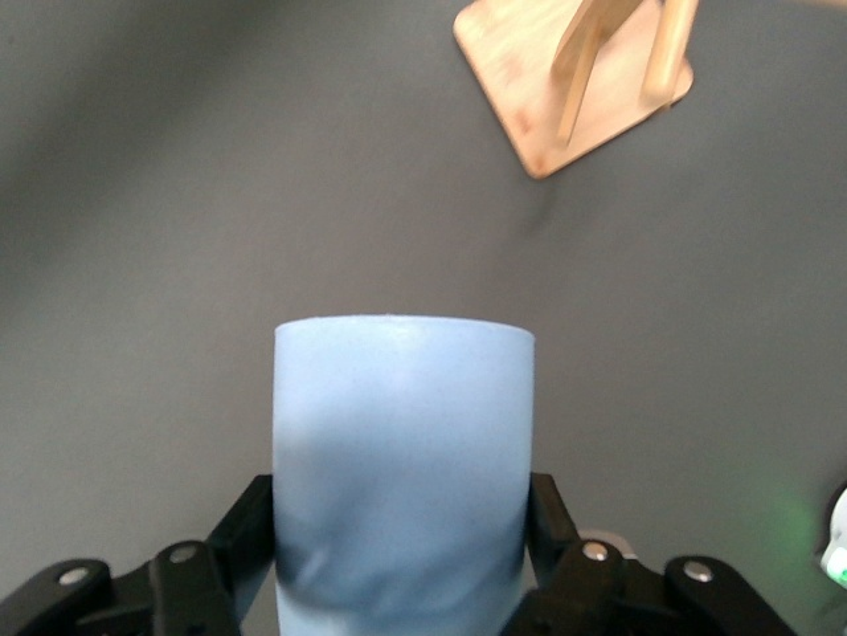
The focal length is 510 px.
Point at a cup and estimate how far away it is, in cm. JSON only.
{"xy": [404, 411], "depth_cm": 10.8}
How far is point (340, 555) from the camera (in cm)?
11.2
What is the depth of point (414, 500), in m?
0.109
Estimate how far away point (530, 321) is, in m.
0.529
